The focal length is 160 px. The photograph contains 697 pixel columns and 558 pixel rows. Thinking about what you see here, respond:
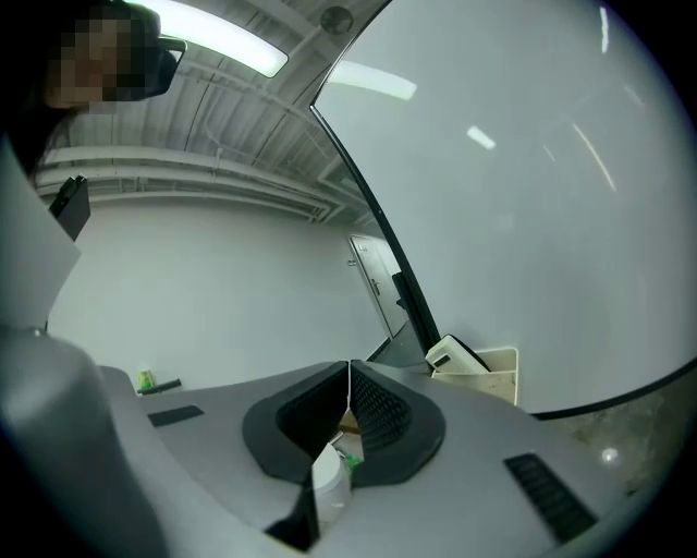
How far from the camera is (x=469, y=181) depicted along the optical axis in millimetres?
177

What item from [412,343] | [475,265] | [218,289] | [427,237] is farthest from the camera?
[412,343]

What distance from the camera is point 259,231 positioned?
173.6 centimetres

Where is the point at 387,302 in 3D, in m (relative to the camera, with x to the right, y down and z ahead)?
(0.744, 0.475, 3.108)

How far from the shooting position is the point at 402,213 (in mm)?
270

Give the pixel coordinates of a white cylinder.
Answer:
(329, 482)

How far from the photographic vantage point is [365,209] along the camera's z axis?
310.8cm

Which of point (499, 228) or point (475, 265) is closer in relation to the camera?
point (499, 228)

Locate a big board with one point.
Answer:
(523, 219)

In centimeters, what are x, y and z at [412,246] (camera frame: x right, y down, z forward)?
(11.0, -5.4, 27.2)

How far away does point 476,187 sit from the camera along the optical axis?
6.81 inches

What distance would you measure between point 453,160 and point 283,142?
2.029m

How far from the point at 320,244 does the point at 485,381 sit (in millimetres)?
2444

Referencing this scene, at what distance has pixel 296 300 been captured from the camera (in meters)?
1.727

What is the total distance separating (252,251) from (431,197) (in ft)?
5.806

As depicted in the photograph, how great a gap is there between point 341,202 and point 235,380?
2545 millimetres

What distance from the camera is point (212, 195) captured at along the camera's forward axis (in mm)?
1265

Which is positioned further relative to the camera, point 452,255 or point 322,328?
point 322,328

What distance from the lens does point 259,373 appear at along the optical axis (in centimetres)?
113.3
